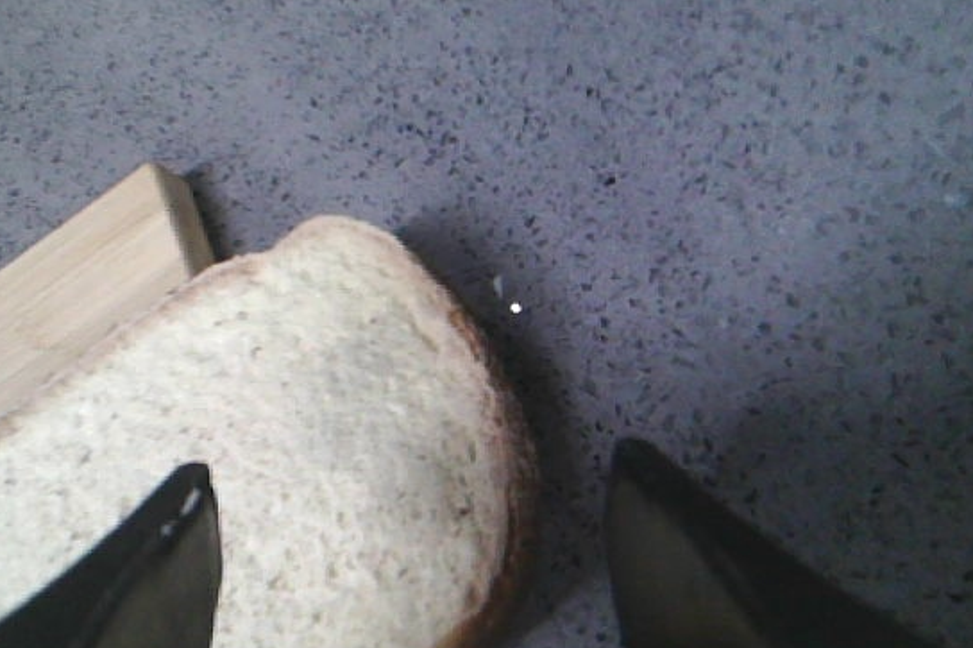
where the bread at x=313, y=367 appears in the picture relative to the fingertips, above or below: above
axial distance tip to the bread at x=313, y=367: 0.067 m
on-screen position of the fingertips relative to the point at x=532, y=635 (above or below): above
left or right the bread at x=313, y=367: left
